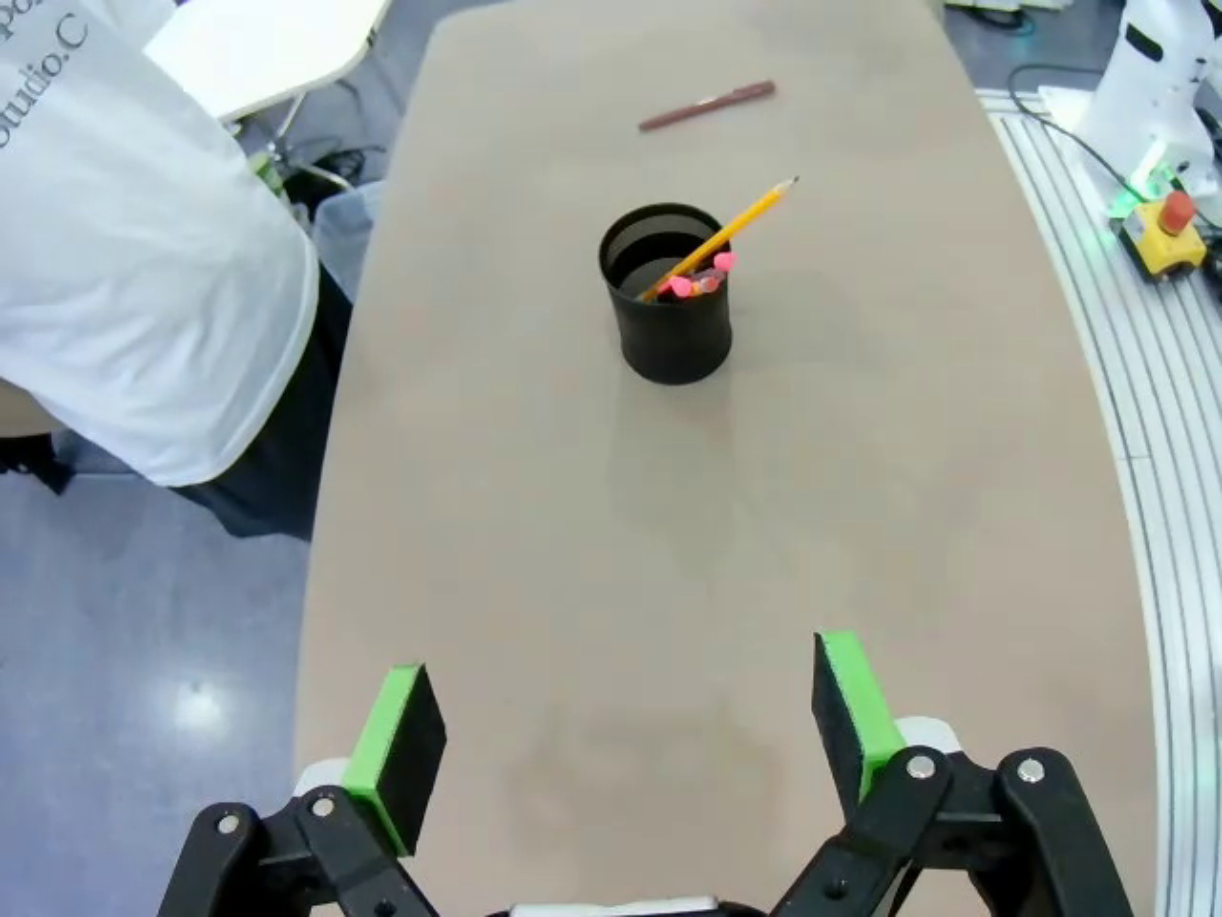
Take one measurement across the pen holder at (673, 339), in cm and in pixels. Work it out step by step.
Actual size: about 12.6 cm
Edges: (652, 204), (684, 383)
Apparent size = sqrt((684 - 652)^2 + (383 - 204)^2) = 182 px
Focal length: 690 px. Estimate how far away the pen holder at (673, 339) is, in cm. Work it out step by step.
Distance = focal length * actual size / apparent size = 690 * 12.6 / 182 = 47.8 cm
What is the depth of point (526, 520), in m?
0.47
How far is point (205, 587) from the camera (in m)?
1.60
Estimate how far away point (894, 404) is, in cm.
46.1
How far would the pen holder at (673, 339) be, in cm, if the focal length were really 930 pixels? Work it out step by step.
Distance = focal length * actual size / apparent size = 930 * 12.6 / 182 = 64.4 cm
